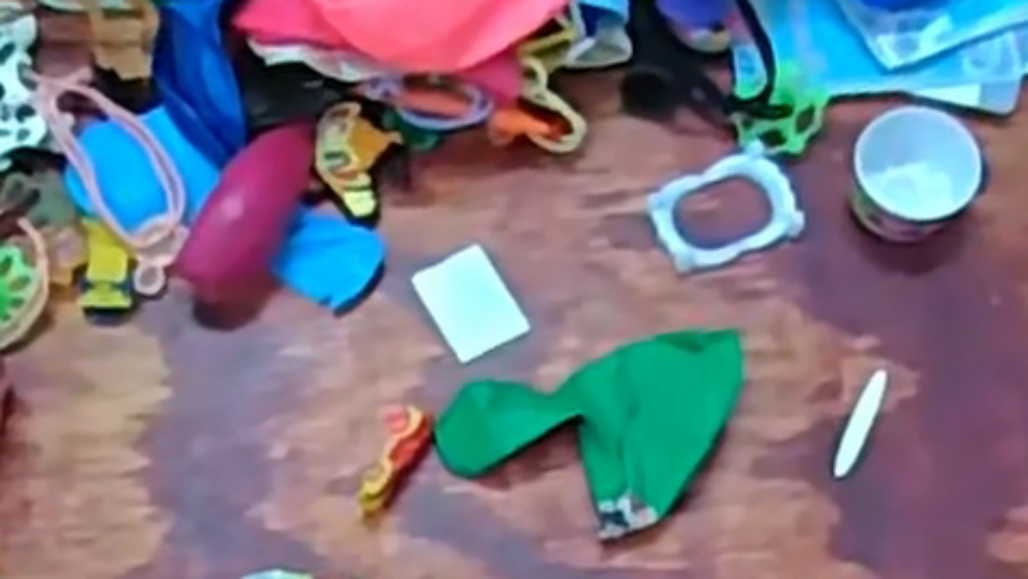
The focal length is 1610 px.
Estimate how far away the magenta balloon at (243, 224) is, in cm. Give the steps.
Edge pixels: (283, 125), (207, 324)
Real size ≈ 6.4 cm
Size in pixels = sqrt((283 - 207)^2 + (324 - 125)^2) = 213 px
Distance from the camera = focal length * real size / size in pixels = 1610 * 6.4 / 213 = 48.4 cm
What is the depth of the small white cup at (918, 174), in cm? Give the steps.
Edge pixels: (912, 104), (912, 241)
Real size ≈ 4.1 cm
Size in pixels = 241 - 104 = 137 px
Distance from the camera = focal length * real size / size in pixels = 1610 * 4.1 / 137 = 48.2 cm
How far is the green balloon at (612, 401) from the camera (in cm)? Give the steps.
Edge pixels: (433, 445), (745, 367)
Real size ≈ 9.3 cm
Size in pixels = sqrt((745 - 433)^2 + (445 - 367)^2) = 322 px
Distance from the camera = focal length * real size / size in pixels = 1610 * 9.3 / 322 = 46.5 cm
